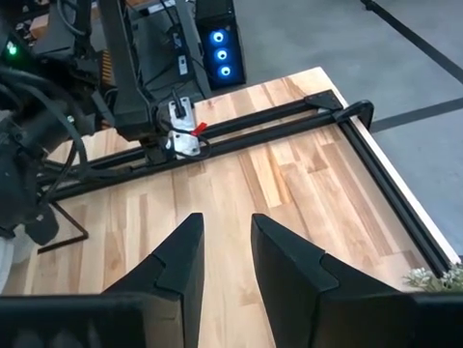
Robot, how far forward along the gripper's axis is the plant from your fingertips (cm)?

11.9 cm

Looking at the image, how far left or right of the fingertips is the plant (cm)?

Right 20.4 cm

Does the robot need to move its hand up or down, as its camera sees things, to point at the plant?

Down

